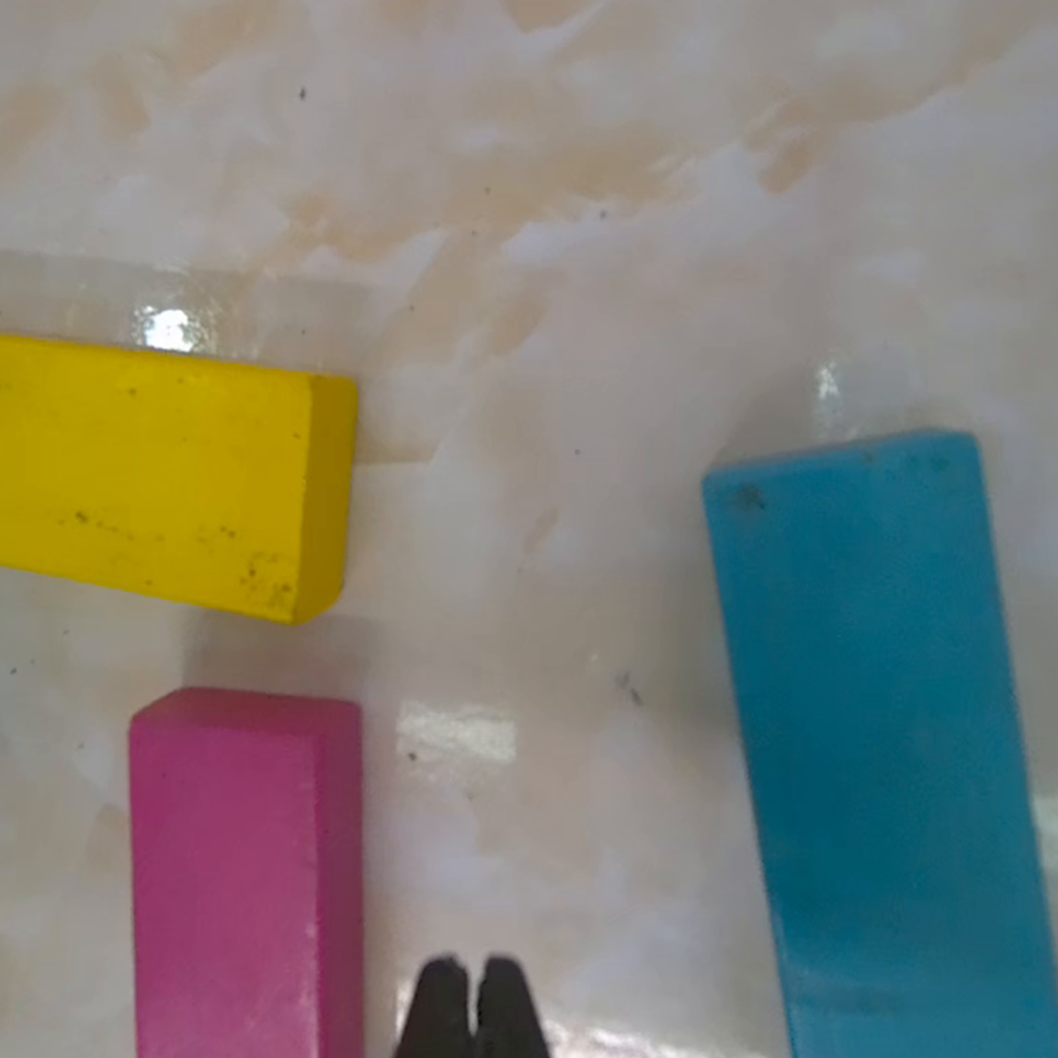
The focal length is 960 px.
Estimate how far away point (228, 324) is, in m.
0.140
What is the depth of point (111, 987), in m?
0.151
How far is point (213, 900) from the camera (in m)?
0.127
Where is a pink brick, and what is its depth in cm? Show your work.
Position in the image: (247, 770)
Edge pixels: (134, 946), (361, 944)
Apparent span = sqrt((361 - 134)^2 + (946 - 944)^2) = 227 px
Actual span: about 3.0 cm
Depth = focal length * actual span / apparent span = 960 * 3.0 / 227 = 12.7 cm
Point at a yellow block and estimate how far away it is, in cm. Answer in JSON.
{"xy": [151, 472], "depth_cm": 12.7}
